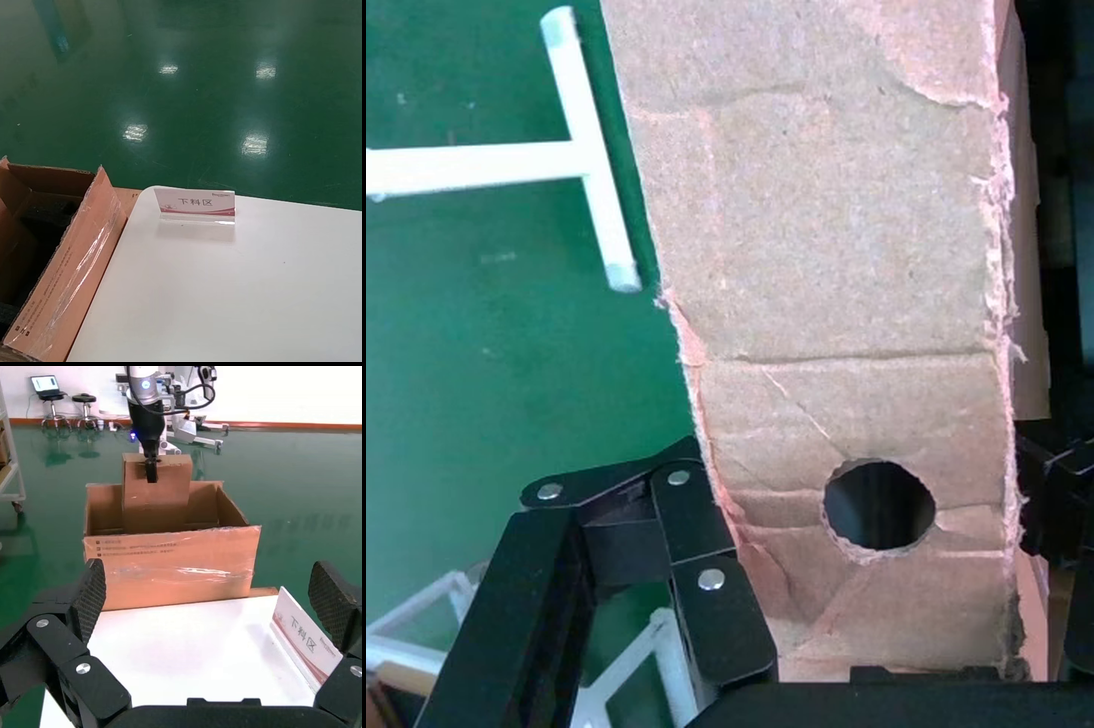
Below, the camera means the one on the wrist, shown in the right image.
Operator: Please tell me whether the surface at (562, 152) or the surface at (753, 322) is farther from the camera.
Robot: The surface at (562, 152).
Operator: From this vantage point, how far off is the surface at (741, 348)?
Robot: Roughly 4.2 inches from the viewpoint.
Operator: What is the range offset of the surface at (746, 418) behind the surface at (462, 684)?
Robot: My estimate is 1.0 inches.
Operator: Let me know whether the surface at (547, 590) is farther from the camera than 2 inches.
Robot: yes
